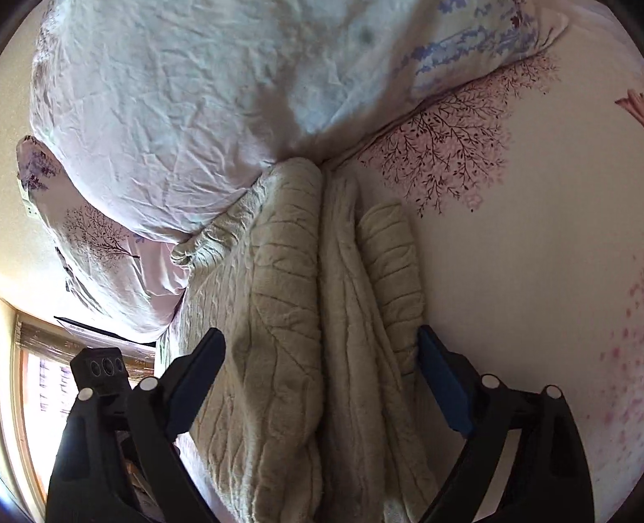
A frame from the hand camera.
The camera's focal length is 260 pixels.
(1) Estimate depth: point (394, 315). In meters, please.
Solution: It's roughly 0.114 m from the lens.
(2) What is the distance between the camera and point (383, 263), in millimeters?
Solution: I'd estimate 123 mm.
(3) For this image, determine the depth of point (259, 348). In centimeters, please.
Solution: 10.2 cm from the camera.
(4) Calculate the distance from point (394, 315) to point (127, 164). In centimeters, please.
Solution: I'd say 18.9 cm.
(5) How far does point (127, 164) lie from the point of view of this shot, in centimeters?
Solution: It's 12.6 cm away.
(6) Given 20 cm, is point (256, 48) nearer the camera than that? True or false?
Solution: true
